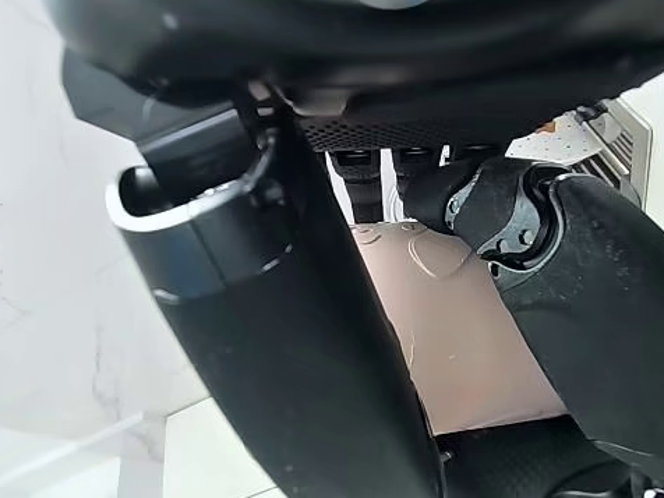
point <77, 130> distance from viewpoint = 675 millimeters.
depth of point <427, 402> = 102 millimeters.
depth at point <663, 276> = 77 millimeters.
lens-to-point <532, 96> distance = 59 millimeters.
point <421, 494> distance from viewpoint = 86 millimeters.
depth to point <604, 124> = 459 millimeters.
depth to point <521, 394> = 104 millimeters.
